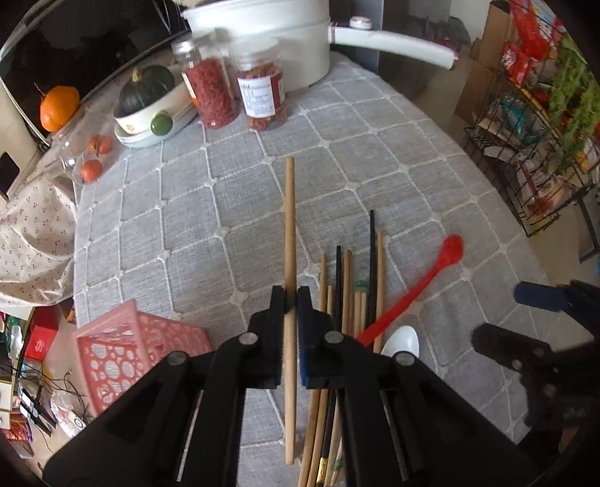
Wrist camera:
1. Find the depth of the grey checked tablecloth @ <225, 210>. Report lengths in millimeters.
239 millimeters
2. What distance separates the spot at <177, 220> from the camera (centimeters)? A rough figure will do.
24 centimeters
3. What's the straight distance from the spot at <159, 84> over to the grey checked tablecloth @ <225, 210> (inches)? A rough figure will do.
9 inches
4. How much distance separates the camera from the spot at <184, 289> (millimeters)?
207 millimeters
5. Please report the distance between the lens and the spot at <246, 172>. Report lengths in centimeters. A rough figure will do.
26 centimeters
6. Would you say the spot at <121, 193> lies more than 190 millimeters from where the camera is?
yes
